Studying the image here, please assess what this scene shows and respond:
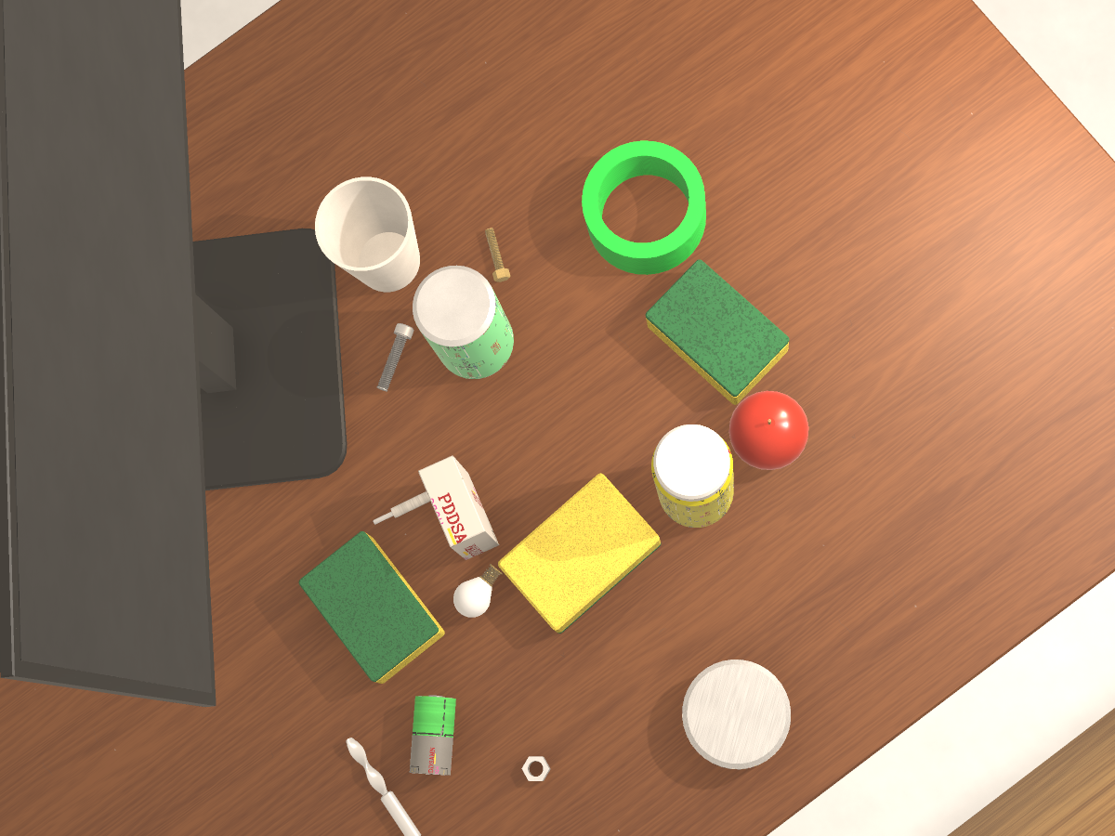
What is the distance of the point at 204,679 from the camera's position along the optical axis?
1.28 meters

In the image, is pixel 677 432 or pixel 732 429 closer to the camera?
pixel 677 432

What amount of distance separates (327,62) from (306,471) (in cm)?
37.0

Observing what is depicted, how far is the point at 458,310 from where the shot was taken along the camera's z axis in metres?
1.38

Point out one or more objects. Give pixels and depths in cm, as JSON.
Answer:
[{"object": "cup", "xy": [369, 233], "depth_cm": 151.3}, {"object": "sponge", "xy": [371, 607], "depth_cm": 142.3}]

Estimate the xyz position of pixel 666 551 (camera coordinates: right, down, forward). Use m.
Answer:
(0.090, 0.109, 1.444)

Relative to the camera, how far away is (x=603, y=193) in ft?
4.88

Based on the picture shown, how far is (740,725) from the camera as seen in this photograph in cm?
137.5

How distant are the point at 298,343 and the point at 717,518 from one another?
38.7 cm

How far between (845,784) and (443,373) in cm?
98.5

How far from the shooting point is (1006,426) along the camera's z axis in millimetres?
1437

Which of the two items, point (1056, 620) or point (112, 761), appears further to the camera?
point (1056, 620)

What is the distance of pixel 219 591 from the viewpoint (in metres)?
1.48

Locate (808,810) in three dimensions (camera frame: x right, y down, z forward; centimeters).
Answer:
(31.5, 49.3, 220.7)

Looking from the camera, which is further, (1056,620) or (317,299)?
(1056,620)

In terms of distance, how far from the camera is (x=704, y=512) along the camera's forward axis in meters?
1.36

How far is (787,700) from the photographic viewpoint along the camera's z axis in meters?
1.38

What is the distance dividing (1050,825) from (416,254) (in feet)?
2.62
